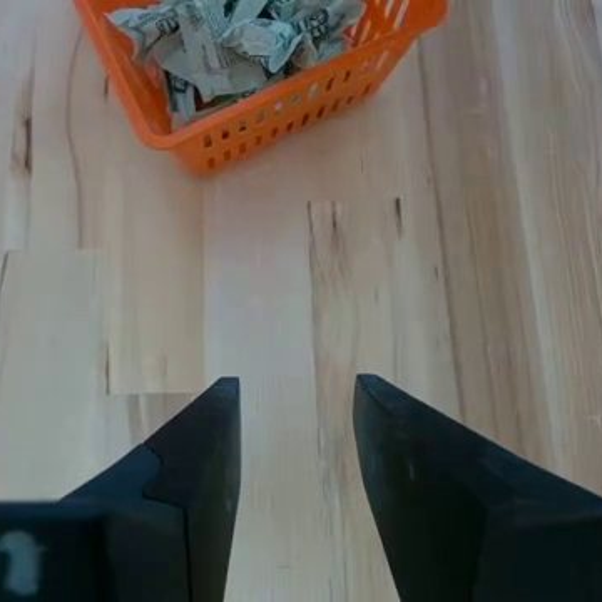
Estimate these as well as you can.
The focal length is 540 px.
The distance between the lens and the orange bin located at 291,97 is 19 centimetres.
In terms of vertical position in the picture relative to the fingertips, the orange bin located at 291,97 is further up.
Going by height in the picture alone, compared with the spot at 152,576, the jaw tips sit higher.
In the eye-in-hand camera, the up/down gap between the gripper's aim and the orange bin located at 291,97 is 6 centimetres up.
